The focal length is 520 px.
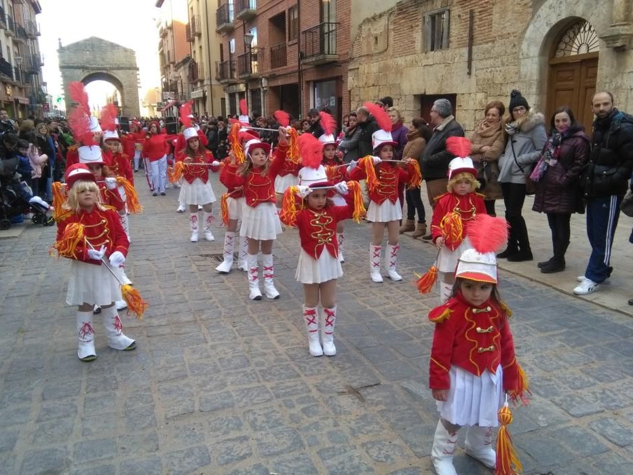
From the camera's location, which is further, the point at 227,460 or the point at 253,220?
the point at 253,220

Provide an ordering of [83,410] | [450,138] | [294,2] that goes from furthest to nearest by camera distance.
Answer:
[294,2] → [450,138] → [83,410]

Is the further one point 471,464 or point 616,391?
point 616,391

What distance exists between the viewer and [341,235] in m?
7.29

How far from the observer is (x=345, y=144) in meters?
8.92

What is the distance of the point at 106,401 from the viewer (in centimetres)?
378

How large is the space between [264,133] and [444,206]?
10390 mm

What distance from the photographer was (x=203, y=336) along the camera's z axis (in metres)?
4.89

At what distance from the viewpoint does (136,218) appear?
11029 mm

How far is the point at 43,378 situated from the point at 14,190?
23.5 ft

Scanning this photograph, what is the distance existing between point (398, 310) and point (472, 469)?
255 cm

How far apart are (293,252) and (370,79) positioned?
1091 cm

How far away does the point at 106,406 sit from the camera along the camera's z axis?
3717mm

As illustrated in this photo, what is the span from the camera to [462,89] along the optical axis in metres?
12.8

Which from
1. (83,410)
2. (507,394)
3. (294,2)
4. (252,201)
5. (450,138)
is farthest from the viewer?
(294,2)

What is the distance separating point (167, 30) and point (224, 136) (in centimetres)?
4389

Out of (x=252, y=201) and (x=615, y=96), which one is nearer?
(x=252, y=201)

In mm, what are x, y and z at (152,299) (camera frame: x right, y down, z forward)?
(-1885, 713, 5964)

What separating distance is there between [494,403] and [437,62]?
12.5m

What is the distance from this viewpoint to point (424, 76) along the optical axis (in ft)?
47.1

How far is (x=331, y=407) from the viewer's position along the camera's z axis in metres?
3.66

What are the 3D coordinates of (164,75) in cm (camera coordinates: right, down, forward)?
(-1922, -2046, 6570)

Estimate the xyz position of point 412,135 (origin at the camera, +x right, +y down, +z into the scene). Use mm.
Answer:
(1564, -1669, 8504)
